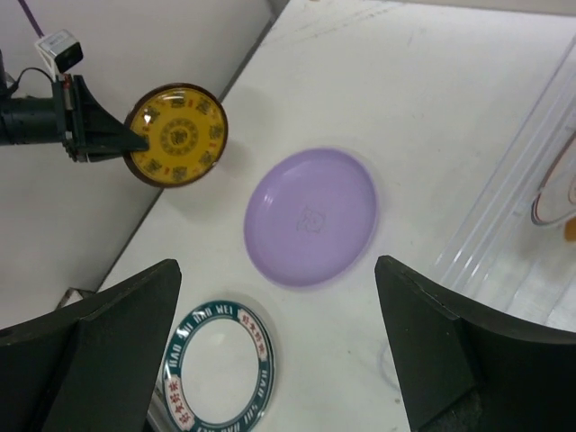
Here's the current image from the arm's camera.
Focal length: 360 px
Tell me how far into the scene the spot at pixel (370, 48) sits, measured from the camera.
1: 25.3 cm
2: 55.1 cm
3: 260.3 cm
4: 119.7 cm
2
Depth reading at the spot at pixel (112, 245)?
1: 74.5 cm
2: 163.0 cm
1
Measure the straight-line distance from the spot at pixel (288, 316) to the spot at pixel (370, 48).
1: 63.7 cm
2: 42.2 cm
2
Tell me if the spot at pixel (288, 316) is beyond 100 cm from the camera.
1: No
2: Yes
1
